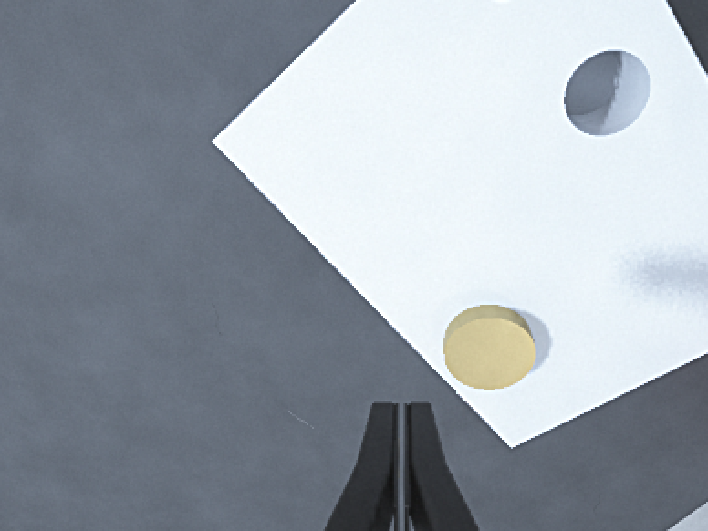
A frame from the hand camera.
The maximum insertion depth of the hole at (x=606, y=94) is 0.03 m.
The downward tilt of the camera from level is 60 deg.
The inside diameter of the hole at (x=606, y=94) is 0.03 m.
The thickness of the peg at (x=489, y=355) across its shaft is 0.04 m.
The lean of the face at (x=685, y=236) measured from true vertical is 90 deg.
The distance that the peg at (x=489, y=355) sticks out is 0.01 m.
